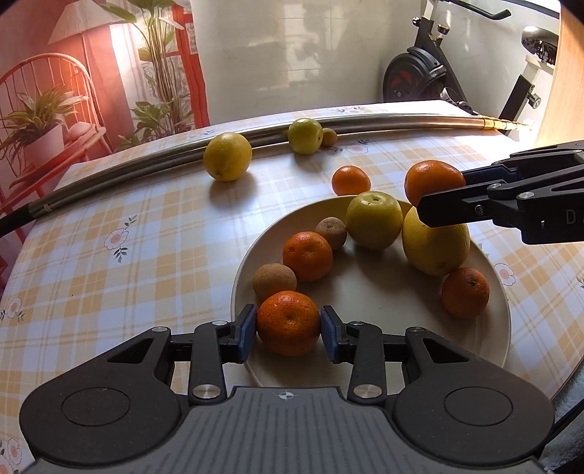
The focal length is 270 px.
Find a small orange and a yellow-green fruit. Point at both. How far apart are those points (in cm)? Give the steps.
Small orange: at (350, 181), depth: about 25.4 cm
Yellow-green fruit: at (374, 219), depth: about 19.5 cm
Gap in the image plane: about 4.3 cm
Depth gap = 25.4 - 19.5 = 5.9 cm
Straight-line distance = sqrt(gap in the image plane^2 + depth gap^2) = sqrt(4.3^2 + 5.9^2) = 7.3 cm
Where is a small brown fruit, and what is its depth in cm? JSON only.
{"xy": [329, 138], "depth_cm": 34.5}
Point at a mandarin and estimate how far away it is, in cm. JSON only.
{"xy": [288, 323], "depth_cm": 13.6}
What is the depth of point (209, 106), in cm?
122.5
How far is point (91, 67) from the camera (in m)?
0.543
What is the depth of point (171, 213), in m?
0.277
